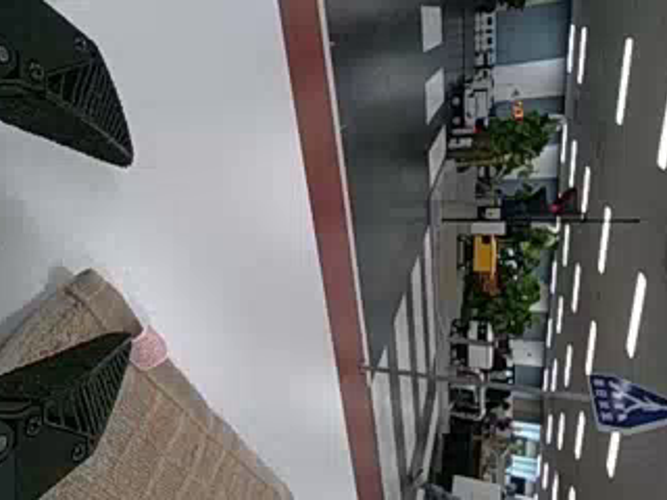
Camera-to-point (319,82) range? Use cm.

Looks like 273 centimeters.

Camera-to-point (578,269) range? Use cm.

Looks like 1025 centimeters.

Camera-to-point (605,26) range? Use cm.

Looks like 866 centimeters.

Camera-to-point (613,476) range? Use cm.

Looks like 693 centimeters.

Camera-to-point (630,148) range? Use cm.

Looks like 681 centimeters.

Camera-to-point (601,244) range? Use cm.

Looks like 829 centimeters.

